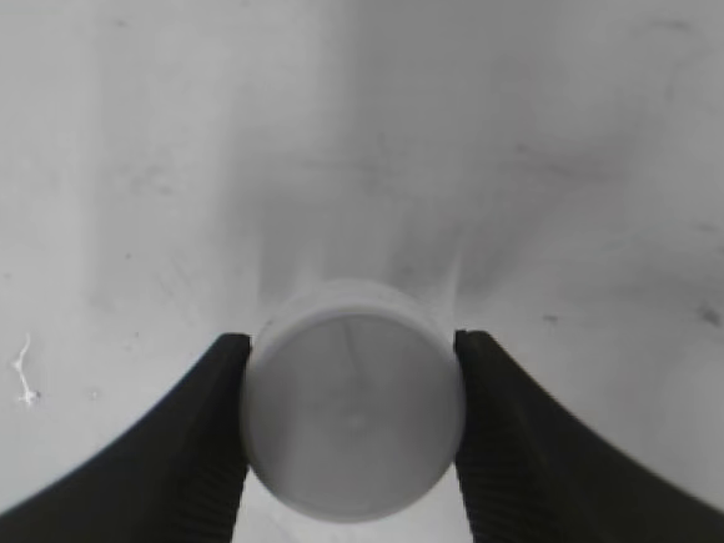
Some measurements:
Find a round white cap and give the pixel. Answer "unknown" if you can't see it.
column 351, row 401

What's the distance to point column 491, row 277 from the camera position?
Maybe 13.1 centimeters.

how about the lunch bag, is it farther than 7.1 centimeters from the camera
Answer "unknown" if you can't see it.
unknown

